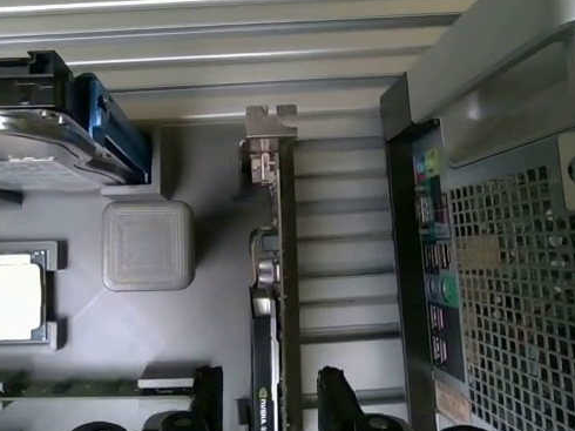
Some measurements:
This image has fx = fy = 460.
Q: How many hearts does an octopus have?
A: An octopus has three hearts.
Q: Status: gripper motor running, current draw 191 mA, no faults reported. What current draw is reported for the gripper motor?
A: 191 mA
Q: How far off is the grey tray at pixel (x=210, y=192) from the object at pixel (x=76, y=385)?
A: 139 millimeters
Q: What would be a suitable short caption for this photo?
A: Computer parts in a robot's workspace
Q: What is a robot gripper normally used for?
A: Grasping and moving objects
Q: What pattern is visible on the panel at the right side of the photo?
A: The panel has a grid of many small openings, like a mesh.
